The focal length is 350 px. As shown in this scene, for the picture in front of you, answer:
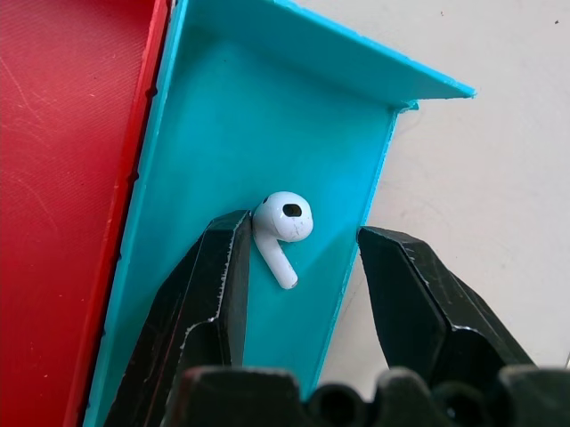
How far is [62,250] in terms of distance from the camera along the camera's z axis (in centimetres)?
9.8

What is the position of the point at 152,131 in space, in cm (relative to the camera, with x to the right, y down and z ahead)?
(-2.7, -1.7, 7.5)

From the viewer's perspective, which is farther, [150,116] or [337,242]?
[337,242]

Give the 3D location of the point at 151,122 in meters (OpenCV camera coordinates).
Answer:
(-0.027, -0.019, 0.074)

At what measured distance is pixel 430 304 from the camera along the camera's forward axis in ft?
0.218

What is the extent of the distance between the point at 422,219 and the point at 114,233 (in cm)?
10.5

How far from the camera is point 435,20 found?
119 mm

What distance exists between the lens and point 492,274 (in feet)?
0.496

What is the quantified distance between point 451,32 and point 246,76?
7.7cm

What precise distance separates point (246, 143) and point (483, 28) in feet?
0.327

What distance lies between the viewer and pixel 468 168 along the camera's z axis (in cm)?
13.6

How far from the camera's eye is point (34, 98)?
0.092m

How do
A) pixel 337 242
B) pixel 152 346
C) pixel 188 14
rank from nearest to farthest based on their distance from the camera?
pixel 152 346 < pixel 188 14 < pixel 337 242

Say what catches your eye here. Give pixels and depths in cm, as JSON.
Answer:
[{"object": "tray", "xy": [223, 107], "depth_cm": 10.0}]

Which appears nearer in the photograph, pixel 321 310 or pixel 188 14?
pixel 188 14

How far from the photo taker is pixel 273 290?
0.371 ft

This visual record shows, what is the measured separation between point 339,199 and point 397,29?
5.9 centimetres

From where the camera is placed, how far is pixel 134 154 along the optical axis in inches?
2.91
